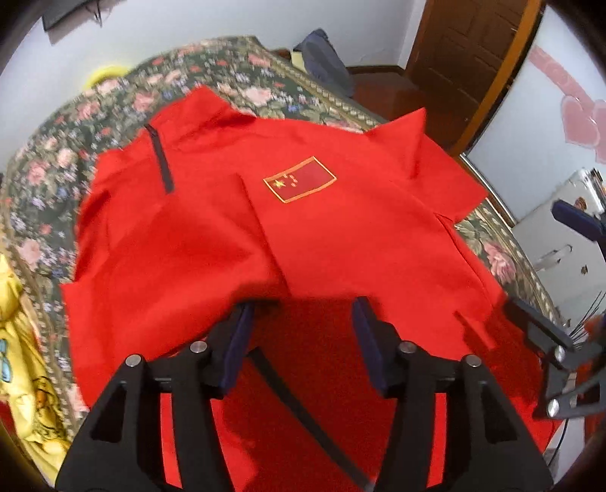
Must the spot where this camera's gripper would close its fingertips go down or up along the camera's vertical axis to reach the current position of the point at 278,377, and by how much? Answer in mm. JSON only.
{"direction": "down", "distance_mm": 55}

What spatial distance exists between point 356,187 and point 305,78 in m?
0.343

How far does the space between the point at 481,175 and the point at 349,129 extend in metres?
1.025

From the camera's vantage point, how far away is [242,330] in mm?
94

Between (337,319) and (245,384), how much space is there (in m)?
0.079

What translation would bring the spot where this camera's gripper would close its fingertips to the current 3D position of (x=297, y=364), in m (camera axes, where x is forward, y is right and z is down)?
(0.011, -0.004, 0.046)

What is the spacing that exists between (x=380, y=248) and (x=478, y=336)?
0.118 metres

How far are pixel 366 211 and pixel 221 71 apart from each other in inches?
14.43

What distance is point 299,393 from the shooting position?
0.133 meters

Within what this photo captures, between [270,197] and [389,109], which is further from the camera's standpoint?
[389,109]

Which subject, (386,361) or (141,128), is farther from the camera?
(141,128)

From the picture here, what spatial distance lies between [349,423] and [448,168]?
31.6 cm

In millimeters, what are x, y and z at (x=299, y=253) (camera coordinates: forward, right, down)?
(174, -3, 7)

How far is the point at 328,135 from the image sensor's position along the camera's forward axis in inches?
11.08

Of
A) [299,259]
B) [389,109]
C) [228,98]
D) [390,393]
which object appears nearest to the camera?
[390,393]

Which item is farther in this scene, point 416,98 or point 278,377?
point 416,98

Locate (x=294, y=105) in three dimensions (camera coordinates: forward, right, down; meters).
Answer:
(0.335, -0.013, -0.230)

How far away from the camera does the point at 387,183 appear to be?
0.208m

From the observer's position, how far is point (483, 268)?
16.8 centimetres

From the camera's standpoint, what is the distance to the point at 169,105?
25.1 centimetres

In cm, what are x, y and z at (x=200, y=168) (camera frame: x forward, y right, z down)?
(20.9, -10.3, -7.6)

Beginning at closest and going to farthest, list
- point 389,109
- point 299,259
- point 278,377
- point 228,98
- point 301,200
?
1. point 278,377
2. point 299,259
3. point 301,200
4. point 228,98
5. point 389,109

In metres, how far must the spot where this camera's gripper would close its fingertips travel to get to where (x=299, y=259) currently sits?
0.048

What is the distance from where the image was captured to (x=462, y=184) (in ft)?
0.809

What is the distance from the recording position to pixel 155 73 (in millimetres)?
303

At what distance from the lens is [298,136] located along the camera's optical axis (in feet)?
0.899

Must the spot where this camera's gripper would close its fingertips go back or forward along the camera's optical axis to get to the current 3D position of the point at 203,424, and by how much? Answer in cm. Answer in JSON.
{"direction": "back", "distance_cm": 8.7}
